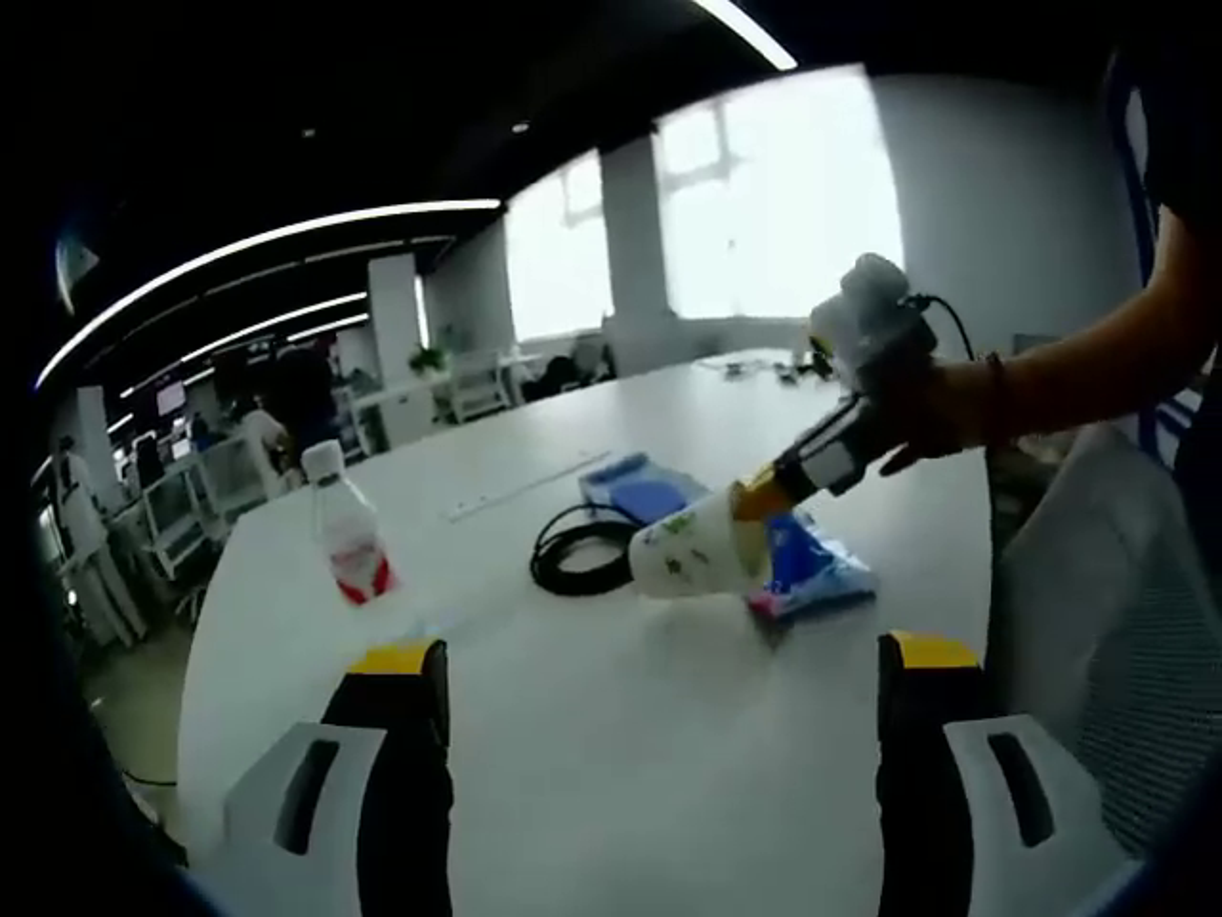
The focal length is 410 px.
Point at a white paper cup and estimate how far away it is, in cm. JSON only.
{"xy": [697, 553], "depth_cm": 24.6}
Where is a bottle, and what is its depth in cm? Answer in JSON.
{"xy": [346, 520], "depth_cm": 21.7}
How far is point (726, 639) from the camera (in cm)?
26.6
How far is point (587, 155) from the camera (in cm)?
283.8
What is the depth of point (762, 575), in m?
0.248
